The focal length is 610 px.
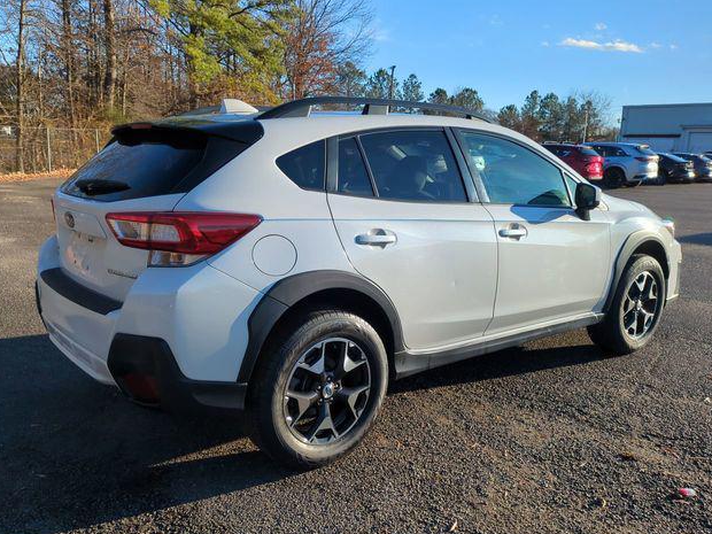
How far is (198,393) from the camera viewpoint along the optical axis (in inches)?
103

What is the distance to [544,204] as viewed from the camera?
4.03 m

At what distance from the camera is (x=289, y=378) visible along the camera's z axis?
2808 mm

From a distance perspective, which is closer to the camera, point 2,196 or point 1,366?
point 1,366

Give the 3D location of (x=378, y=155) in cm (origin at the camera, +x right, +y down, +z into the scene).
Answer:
(12, -60, 329)

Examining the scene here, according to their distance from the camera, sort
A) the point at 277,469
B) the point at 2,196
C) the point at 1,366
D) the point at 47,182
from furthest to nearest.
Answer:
the point at 47,182 → the point at 2,196 → the point at 1,366 → the point at 277,469

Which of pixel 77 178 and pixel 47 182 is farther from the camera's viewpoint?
pixel 47 182

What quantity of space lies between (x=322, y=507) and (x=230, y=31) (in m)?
26.8

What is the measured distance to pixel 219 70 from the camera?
87.0ft

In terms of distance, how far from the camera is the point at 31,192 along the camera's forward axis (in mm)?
16176

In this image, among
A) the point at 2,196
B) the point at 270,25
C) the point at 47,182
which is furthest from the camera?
the point at 270,25

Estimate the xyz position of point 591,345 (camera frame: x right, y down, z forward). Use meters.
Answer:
(1.91, 0.63, 4.92)

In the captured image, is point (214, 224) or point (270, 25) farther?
point (270, 25)

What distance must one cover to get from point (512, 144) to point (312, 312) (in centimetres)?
200

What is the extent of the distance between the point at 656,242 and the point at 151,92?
89.5ft

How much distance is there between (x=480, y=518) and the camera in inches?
103

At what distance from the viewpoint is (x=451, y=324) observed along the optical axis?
11.3ft

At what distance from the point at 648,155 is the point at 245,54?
1747 centimetres

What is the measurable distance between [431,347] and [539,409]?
863 millimetres

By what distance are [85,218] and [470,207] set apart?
209cm

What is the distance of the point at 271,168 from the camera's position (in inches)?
112

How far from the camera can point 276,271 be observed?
2.71 m

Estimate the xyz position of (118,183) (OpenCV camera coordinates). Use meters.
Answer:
(-1.15, -0.41, 2.94)
